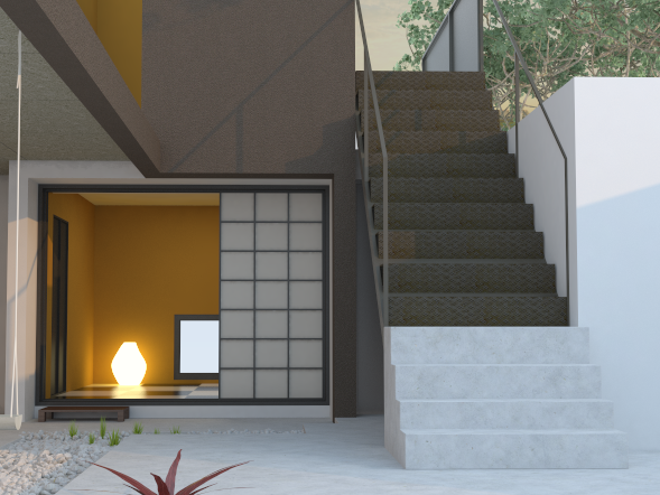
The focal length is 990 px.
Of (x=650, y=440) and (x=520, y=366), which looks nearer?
(x=520, y=366)

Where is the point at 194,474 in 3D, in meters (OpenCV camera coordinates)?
(-0.67, 1.13, 4.88)

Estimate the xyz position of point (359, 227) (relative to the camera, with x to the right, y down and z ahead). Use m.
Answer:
(0.25, -0.17, 8.49)

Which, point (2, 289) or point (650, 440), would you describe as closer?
point (650, 440)

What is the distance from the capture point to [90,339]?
11.1m

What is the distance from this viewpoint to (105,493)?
431cm

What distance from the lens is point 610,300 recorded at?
597cm

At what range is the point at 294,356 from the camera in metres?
8.73

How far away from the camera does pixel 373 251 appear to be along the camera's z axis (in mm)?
6666

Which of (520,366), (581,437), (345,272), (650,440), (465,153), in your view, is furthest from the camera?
(345,272)

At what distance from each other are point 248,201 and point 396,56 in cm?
1255

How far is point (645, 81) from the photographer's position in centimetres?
609

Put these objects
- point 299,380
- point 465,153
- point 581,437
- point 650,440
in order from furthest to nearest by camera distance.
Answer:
point 299,380, point 465,153, point 650,440, point 581,437

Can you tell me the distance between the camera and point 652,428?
233 inches

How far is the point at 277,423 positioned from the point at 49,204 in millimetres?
3019

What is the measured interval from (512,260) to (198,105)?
2969 millimetres

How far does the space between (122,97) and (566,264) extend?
9.53 ft

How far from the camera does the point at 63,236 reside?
32.0 ft

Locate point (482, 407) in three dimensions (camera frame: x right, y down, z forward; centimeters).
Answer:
(82, 86, 532)

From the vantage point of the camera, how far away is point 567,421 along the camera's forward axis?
5344 millimetres

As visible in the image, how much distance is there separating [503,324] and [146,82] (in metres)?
3.70

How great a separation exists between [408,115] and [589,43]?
7040mm

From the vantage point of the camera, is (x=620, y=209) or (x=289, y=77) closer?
(x=620, y=209)
